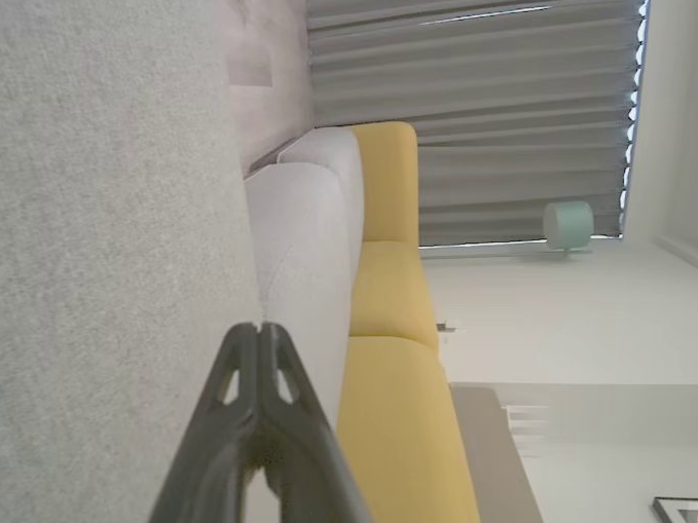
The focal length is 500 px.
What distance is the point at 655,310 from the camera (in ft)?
8.762

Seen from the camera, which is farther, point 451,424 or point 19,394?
point 451,424

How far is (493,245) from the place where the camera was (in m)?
3.828

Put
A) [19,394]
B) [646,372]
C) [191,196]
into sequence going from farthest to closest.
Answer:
[646,372] → [191,196] → [19,394]

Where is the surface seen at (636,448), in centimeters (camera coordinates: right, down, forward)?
(109.7, 72.5, 209.3)

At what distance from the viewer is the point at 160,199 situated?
224mm

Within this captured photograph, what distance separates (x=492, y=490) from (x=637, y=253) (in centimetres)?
253.3

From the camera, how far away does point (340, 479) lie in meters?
0.068

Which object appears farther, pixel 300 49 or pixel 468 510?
pixel 300 49

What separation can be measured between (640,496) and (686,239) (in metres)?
2.171

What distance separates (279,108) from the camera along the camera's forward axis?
240.1 centimetres

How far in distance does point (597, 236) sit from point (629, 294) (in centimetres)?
101.3

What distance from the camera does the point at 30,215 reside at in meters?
0.139

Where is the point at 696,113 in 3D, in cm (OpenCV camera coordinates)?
(203.7, -87.1, 341.0)

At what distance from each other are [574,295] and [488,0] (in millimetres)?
1880

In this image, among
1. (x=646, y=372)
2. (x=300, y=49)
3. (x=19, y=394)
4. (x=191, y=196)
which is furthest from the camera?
(x=300, y=49)

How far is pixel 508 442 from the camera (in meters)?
1.734

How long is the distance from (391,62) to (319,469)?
3.699m

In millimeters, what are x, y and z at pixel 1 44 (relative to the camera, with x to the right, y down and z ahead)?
(-99, -64, 132)

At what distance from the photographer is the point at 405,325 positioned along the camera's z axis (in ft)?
6.137

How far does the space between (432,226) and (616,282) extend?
1.223m

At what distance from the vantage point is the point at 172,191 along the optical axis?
0.777ft

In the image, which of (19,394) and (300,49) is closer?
(19,394)
